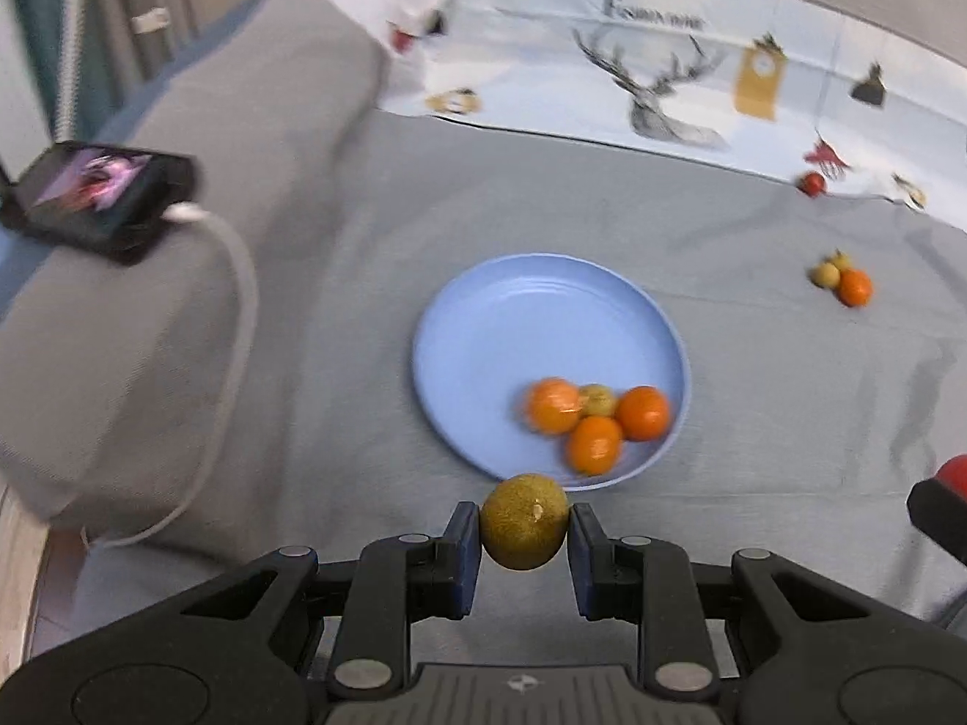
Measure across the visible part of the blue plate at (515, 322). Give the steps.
Physical span: about 19.8 cm
Opposite edges: (413, 348), (689, 393)
Apparent span = sqrt((689 - 413)^2 + (393 - 348)^2) = 280 px
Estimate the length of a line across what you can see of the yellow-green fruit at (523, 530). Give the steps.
Physical span: about 2.6 cm
Opposite edges: (523, 474), (523, 569)
Apparent span = 569 - 474 = 95 px
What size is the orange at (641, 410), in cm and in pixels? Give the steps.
Physical span: about 3.7 cm
Opposite edges: (630, 390), (657, 438)
Apparent span = sqrt((657 - 630)^2 + (438 - 390)^2) = 55 px
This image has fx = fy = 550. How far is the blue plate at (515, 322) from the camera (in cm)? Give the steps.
Depth = focal length * physical span / apparent span = 550 * 19.8 / 280 = 38.9 cm
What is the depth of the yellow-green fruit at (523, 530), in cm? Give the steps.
Depth = focal length * physical span / apparent span = 550 * 2.6 / 95 = 15.1 cm
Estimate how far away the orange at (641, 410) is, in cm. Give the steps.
Depth = focal length * physical span / apparent span = 550 * 3.7 / 55 = 37.0 cm
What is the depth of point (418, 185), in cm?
48.8
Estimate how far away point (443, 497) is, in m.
0.34
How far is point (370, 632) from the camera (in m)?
0.07
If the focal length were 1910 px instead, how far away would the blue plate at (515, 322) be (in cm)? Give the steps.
Depth = focal length * physical span / apparent span = 1910 * 19.8 / 280 = 135.1 cm
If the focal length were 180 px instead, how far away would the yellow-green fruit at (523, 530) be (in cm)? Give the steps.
Depth = focal length * physical span / apparent span = 180 * 2.6 / 95 = 4.9 cm
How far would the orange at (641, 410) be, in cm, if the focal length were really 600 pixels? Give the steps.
Depth = focal length * physical span / apparent span = 600 * 3.7 / 55 = 40.4 cm
